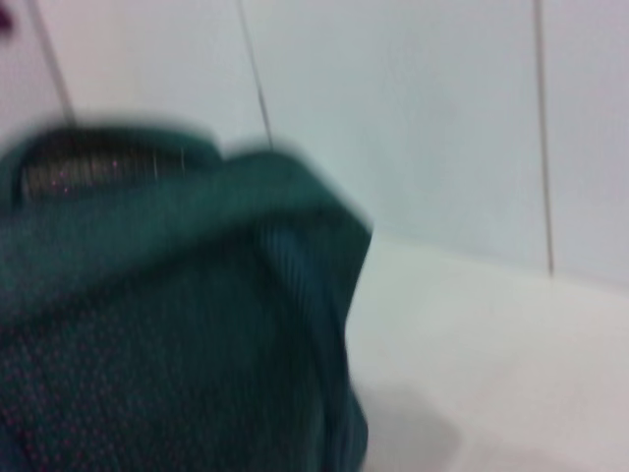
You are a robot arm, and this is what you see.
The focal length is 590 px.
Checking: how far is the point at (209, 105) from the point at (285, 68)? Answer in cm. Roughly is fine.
22cm
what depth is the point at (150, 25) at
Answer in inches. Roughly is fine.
34in
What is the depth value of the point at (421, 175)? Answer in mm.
529mm
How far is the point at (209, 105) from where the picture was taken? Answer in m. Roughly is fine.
0.82m
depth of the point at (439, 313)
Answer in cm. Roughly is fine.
47cm
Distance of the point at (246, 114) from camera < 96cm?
Yes
